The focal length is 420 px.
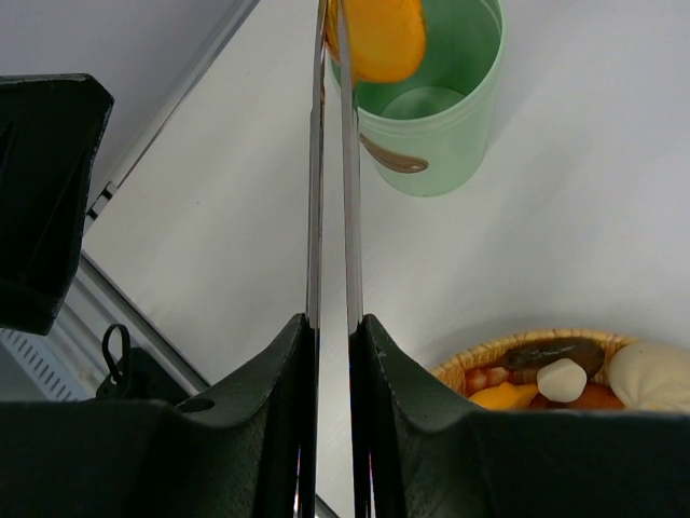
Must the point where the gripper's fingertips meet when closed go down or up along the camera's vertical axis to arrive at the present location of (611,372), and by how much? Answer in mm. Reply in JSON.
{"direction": "down", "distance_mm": 59}

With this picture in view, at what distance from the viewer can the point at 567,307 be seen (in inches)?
13.60

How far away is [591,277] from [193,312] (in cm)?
36.7

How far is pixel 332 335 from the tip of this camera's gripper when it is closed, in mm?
245

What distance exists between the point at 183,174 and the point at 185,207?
0.123 feet

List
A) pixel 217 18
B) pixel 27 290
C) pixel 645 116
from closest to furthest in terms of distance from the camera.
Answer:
pixel 27 290 < pixel 645 116 < pixel 217 18

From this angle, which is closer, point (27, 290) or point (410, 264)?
point (27, 290)

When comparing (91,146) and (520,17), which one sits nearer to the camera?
(91,146)

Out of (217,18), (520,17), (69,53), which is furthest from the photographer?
(217,18)

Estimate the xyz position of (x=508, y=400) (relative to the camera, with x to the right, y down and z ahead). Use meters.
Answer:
(0.123, 0.104, 0.315)

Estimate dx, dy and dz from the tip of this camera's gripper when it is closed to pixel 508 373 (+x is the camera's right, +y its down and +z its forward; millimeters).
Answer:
(129, 65, 175)

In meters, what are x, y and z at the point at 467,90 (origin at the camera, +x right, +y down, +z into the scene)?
(0.106, -0.150, 0.364)

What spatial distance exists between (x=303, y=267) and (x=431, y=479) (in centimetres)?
35.6

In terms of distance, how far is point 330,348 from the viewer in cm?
38.8

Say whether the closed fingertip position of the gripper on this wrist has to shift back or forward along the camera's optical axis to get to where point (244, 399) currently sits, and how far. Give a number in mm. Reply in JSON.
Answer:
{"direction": "back", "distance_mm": 71}

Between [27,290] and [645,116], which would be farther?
[645,116]

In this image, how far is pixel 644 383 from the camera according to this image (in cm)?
27.9

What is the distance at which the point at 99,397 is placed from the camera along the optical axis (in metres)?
0.423

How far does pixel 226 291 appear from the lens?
0.421m

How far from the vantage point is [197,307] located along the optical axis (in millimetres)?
426

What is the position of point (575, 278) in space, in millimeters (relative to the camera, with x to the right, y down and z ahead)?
(190, 13, 347)

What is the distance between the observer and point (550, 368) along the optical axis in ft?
1.006

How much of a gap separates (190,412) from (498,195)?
0.351m

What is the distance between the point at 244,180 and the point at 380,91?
162 millimetres

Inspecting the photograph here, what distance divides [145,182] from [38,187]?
0.377m

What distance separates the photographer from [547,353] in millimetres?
315

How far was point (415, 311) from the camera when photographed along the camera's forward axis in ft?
1.228
